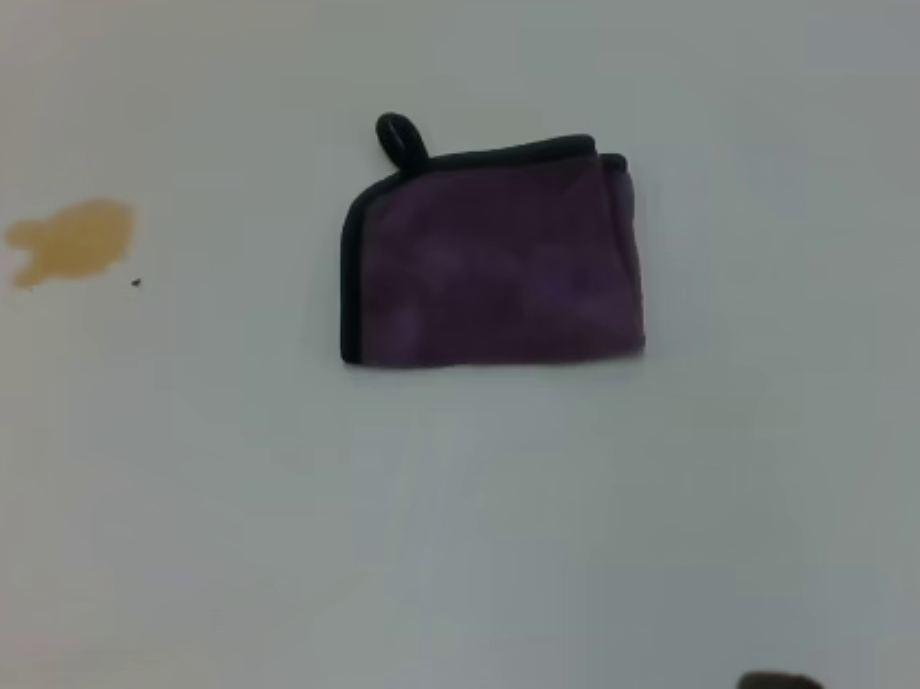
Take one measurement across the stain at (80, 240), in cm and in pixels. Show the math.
Real size: about 4.5 cm
Edge pixels: (31, 253), (133, 227)
Size in pixels = sqrt((133 - 31)^2 + (253 - 227)^2) = 105 px
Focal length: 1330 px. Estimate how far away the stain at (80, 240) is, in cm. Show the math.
Distance from the camera = focal length * real size / size in pixels = 1330 * 4.5 / 105 = 57.0 cm
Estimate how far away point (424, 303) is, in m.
0.566
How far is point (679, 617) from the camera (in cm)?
49.8
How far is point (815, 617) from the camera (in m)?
0.498
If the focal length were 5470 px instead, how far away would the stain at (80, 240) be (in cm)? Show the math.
Distance from the camera = focal length * real size / size in pixels = 5470 * 4.5 / 105 = 234.4 cm
